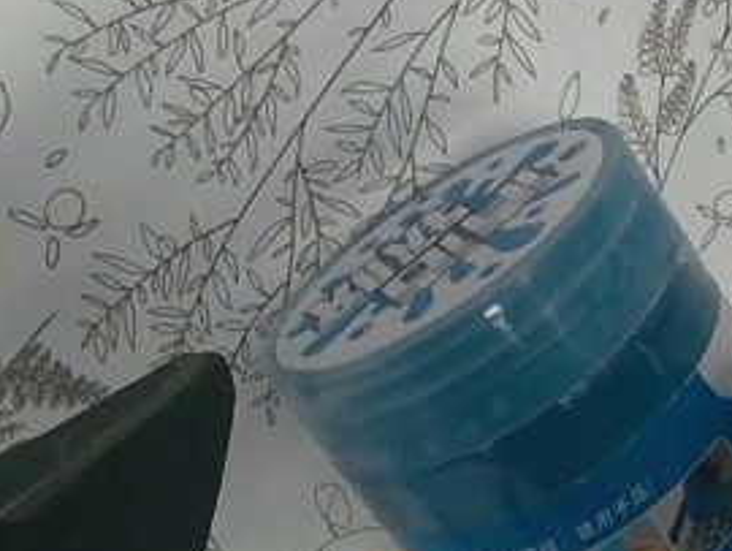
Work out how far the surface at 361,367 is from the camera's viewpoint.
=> 5.7 in
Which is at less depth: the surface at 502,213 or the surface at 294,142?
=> the surface at 502,213
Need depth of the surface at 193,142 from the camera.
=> 7.3 in
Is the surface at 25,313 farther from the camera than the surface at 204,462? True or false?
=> true
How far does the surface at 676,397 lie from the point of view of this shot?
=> 5.5 in
